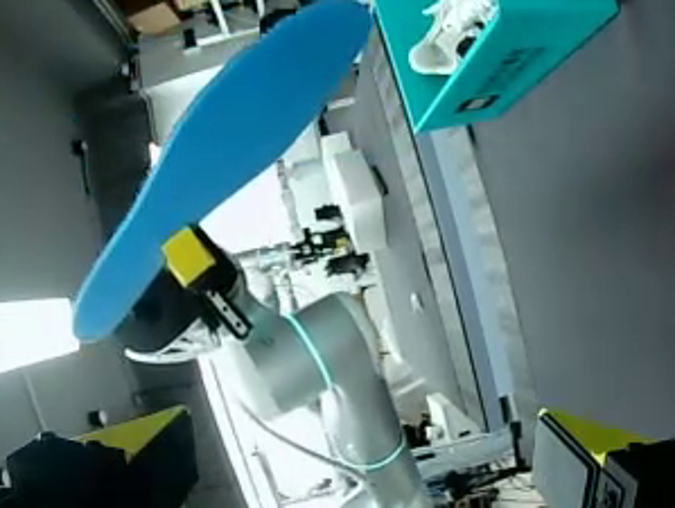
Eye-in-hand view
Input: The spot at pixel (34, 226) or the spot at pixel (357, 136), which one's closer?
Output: The spot at pixel (357, 136)
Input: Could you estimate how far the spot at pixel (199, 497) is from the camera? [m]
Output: 4.78 m
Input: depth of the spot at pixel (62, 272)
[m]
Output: 3.84 m
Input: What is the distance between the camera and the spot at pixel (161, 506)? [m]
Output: 0.10 m
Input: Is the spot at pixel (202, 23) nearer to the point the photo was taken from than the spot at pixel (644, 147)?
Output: No
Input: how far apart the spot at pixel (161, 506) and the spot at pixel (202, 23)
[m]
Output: 5.41 m
